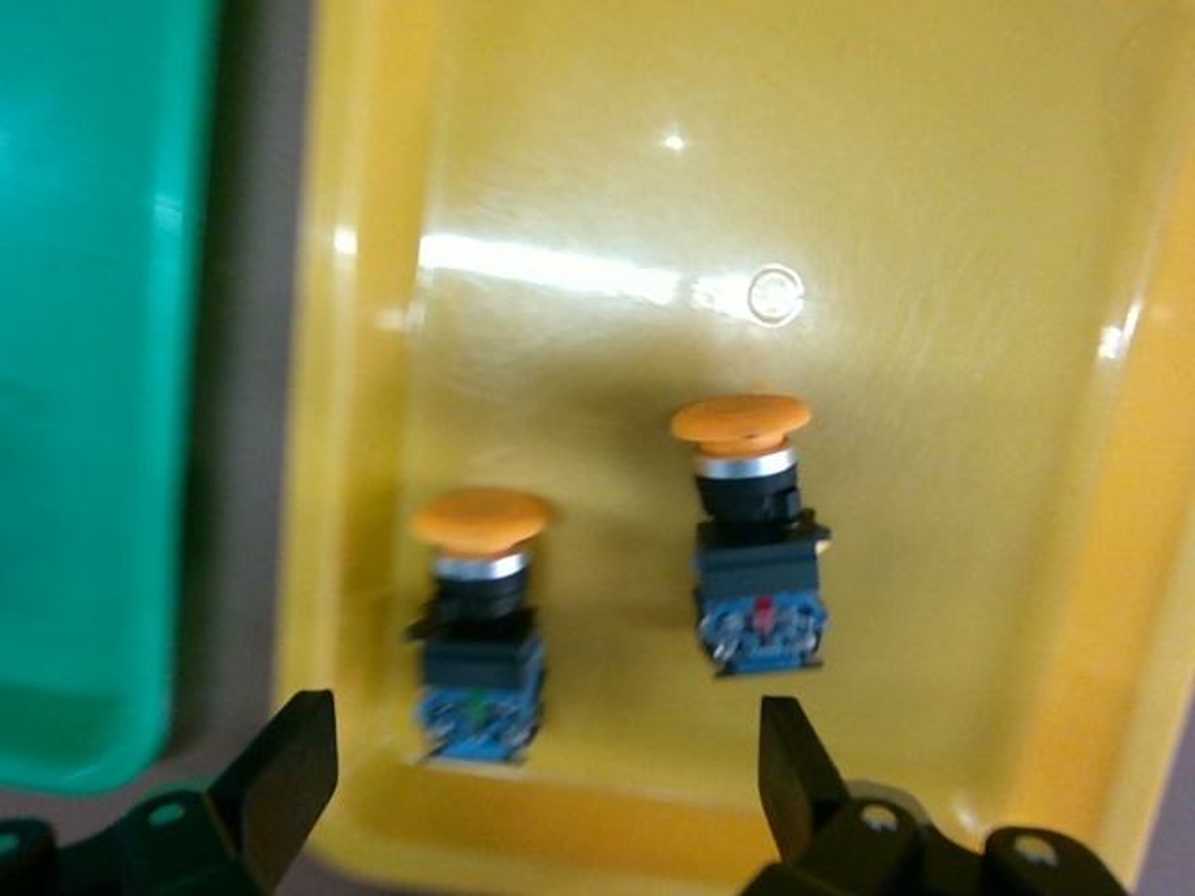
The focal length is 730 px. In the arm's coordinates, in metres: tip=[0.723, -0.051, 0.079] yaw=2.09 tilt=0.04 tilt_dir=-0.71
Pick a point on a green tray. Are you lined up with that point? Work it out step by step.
Green tray: at (105, 83)
Where the gripper would land: (575, 602)
Error right in the image ≈ -0.139 m
Error up in the image ≈ 0.166 m
Image right, in the arm's axes = (cos(yaw), sin(yaw)) = (cos(2.09), sin(2.09)) = (-0.496, 0.868)
Image up, in the arm's axes = (-sin(yaw), cos(yaw)) = (-0.868, -0.496)
Move = error right · image right + error up · image up = -0.139 · (-0.496, 0.868) + 0.166 · (-0.868, -0.496) = (-0.075, -0.203) m
New position = tip + move = (0.723, -0.051) + (-0.075, -0.203) = (0.648, -0.254) m
Distance to move = √((-0.075)² + (-0.203)²) = 0.216 m
Lined up (within 0.02 m)? 0.216 ≥ 0.02, so no
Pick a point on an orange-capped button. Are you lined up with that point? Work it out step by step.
Orange-capped button: at (736, 424)
Where the gripper would land: (575, 602)
Error right in the image ≈ 0.048 m
Error up in the image ≈ 0.061 m
Image right, in the arm's axes = (cos(yaw), sin(yaw)) = (cos(2.09), sin(2.09)) = (-0.496, 0.868)
Image up, in the arm's axes = (-sin(yaw), cos(yaw)) = (-0.868, -0.496)
Move = error right · image right + error up · image up = 0.048 · (-0.496, 0.868) + 0.061 · (-0.868, -0.496) = (-0.077, 0.011) m
New position = tip + move = (0.723, -0.051) + (-0.077, 0.011) = (0.646, -0.040) m
Distance to move = √((-0.077)² + 0.011²) = 0.078 m
Lined up (within 0.02 m)? 0.078 ≥ 0.02, so no
